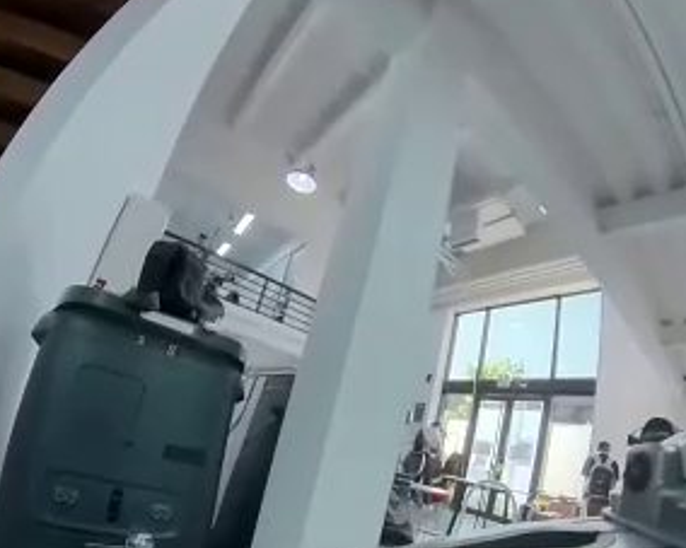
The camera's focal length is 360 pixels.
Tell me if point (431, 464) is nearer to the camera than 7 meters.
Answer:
Yes
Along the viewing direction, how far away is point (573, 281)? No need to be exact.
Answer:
5.8 meters
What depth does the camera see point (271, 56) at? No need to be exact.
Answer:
4.3 meters
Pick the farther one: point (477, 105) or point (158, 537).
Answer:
Point (477, 105)
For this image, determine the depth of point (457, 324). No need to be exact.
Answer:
7.5 meters
